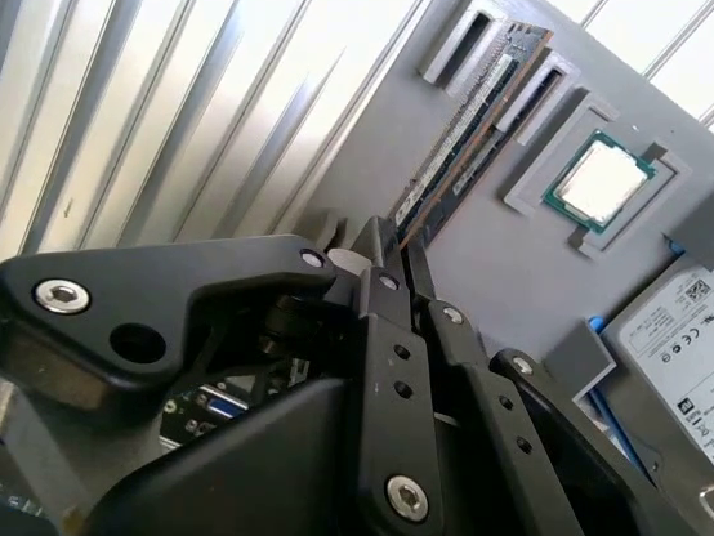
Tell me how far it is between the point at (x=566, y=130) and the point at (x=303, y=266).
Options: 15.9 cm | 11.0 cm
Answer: 15.9 cm
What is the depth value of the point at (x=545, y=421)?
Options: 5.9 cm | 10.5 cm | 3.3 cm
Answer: 10.5 cm
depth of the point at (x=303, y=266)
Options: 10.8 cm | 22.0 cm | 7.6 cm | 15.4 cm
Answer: 10.8 cm
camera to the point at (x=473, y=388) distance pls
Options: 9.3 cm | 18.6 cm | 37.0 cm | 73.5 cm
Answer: 9.3 cm
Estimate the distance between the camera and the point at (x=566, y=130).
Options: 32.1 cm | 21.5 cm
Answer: 21.5 cm
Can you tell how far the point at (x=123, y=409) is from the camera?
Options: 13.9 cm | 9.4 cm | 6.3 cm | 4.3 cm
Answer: 6.3 cm
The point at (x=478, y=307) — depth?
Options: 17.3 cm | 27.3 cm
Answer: 27.3 cm
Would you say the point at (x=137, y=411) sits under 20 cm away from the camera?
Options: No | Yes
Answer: Yes
